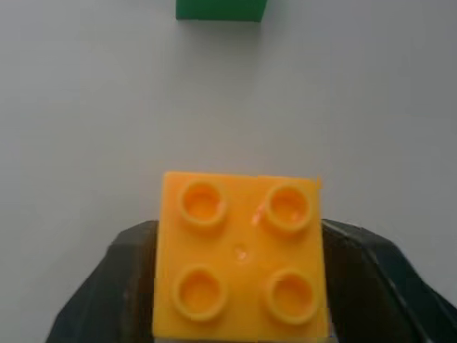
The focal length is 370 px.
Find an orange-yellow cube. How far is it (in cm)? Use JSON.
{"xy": [240, 271], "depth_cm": 7.6}
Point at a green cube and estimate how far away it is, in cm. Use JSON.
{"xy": [201, 0], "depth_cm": 12.5}
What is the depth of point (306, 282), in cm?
7.3
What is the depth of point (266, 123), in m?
0.116
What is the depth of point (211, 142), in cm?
11.4
